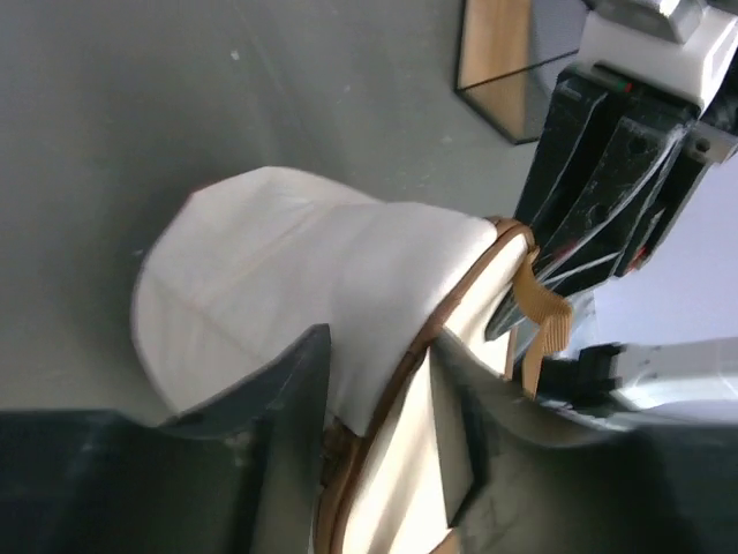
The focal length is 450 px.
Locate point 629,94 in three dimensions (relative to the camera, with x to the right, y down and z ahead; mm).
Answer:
(109, -78, 190)

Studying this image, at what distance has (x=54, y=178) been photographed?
242 mm

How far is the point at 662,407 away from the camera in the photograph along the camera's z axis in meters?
0.530

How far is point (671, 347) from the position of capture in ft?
1.649

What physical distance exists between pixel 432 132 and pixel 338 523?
453 millimetres

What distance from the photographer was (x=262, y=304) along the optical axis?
17.6 cm

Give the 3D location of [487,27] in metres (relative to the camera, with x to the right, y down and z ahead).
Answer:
(0.146, -0.325, 0.580)

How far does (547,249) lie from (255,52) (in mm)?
263

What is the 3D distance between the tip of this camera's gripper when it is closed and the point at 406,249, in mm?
32

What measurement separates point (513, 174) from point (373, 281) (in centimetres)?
56.8

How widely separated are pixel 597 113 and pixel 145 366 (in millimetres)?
284

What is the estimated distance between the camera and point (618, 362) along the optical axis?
55.1 centimetres

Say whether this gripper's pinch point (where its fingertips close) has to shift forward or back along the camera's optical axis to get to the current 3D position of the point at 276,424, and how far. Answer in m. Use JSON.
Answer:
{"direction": "back", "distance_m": 0.075}

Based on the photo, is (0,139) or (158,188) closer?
(0,139)

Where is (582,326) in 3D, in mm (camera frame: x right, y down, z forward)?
(406, 94, 875)

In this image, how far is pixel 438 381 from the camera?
4.54 inches

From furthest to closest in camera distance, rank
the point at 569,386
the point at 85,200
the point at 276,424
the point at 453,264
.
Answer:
the point at 569,386 > the point at 85,200 > the point at 453,264 > the point at 276,424

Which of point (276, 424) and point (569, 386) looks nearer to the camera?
point (276, 424)

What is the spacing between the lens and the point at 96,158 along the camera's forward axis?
10.11 inches

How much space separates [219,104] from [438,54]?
306mm

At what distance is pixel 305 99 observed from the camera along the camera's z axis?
37.2 cm

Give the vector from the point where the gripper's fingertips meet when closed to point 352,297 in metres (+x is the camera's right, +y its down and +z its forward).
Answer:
(-0.009, -0.013, 0.004)

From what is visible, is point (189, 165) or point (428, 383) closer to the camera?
point (428, 383)

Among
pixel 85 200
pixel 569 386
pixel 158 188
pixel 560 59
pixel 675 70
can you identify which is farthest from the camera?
pixel 569 386

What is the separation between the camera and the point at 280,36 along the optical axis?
13.90 inches

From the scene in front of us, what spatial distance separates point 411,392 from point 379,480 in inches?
1.20

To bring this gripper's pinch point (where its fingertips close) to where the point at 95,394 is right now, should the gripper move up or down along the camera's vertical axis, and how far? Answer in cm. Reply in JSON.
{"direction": "down", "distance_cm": 4.8}
